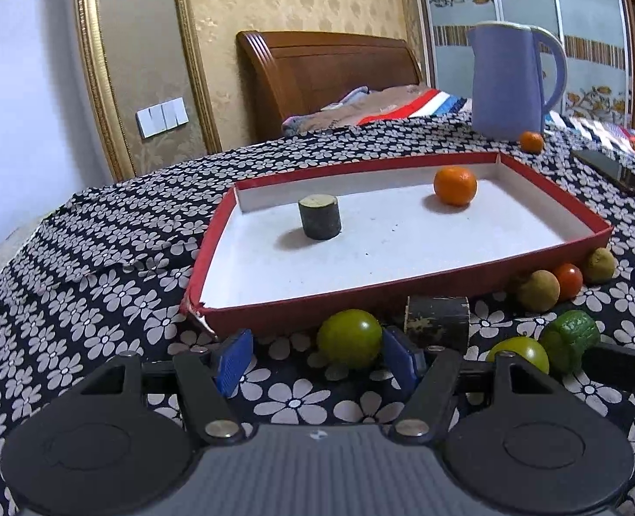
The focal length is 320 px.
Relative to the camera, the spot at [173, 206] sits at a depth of 42 cm.
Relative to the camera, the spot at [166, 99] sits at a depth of 87 cm.
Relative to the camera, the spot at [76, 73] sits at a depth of 64 cm.
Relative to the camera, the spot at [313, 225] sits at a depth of 27 cm.
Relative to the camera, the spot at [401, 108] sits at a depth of 136 cm.
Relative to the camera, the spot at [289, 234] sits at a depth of 29 cm.
